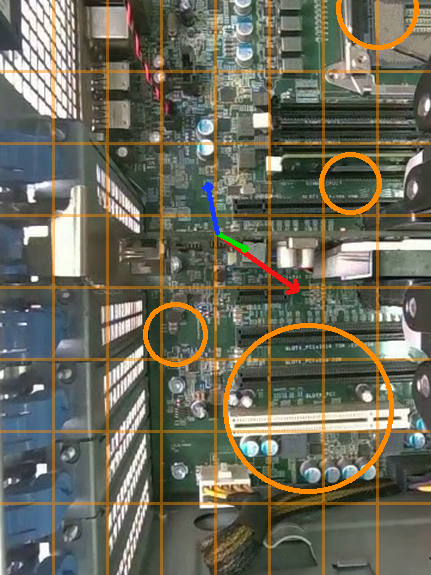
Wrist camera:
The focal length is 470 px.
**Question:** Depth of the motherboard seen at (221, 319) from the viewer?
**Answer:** roughly 23.2 centimeters

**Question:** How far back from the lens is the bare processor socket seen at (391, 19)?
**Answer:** roughly 23.0 centimeters

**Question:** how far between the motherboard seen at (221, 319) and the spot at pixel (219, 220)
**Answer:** roughly 4.9 centimeters

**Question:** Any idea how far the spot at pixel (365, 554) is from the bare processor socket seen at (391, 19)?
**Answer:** roughly 24.7 centimeters

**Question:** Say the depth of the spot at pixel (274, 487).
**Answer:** roughly 23.1 centimeters

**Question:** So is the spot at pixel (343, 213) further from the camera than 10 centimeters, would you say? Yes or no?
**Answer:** yes

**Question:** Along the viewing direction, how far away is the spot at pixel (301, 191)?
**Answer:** roughly 23.2 centimeters

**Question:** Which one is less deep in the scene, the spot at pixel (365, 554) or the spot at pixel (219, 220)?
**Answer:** the spot at pixel (365, 554)

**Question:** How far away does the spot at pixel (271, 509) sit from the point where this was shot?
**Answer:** roughly 20.7 centimeters

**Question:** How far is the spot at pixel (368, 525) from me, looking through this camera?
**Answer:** roughly 20.4 centimeters

